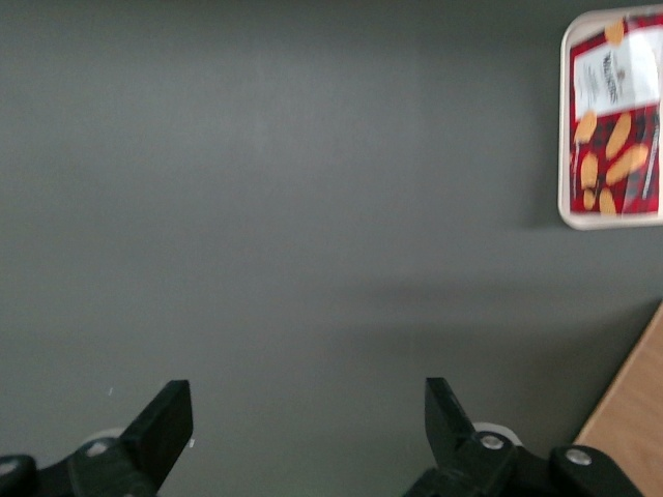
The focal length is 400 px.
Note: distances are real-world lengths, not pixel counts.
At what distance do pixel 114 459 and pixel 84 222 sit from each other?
55.9cm

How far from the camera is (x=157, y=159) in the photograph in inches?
21.50

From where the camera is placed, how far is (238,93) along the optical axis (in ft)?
1.736

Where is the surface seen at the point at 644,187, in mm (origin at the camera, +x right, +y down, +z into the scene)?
(365, -78, 469)

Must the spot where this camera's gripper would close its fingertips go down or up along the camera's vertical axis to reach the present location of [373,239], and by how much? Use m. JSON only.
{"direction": "up", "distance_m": 0.072}

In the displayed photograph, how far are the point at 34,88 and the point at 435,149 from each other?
0.543 metres

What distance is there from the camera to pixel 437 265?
559 mm

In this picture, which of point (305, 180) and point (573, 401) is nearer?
point (305, 180)

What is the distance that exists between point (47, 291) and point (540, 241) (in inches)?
27.81

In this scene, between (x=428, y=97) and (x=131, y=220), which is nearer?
(x=428, y=97)

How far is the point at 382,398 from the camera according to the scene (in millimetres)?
593

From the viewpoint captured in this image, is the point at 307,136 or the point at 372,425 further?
the point at 372,425

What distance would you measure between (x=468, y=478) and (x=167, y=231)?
0.550m

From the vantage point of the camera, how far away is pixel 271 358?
23.17 inches

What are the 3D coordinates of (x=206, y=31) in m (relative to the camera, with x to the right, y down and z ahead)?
(-0.166, -0.289, 0.518)

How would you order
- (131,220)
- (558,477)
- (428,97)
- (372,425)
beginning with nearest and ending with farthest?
(558,477), (428,97), (131,220), (372,425)

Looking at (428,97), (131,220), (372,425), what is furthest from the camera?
(372,425)

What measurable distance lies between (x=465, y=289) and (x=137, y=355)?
1.604 feet

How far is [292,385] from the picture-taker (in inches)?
23.41

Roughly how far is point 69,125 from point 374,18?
1.414 feet

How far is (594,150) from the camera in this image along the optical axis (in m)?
0.498

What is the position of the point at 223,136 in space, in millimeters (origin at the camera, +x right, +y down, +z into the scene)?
(-149, -158, 539)

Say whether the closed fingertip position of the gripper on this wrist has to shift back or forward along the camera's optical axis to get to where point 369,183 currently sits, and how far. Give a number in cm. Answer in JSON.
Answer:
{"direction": "forward", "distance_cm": 38.0}

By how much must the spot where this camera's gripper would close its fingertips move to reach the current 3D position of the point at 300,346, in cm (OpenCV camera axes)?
(-3.6, 8.2, 42.0)

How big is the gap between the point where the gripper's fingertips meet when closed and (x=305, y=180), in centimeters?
41.1

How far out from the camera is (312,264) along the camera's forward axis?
22.18 inches

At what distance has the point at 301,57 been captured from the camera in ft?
1.705
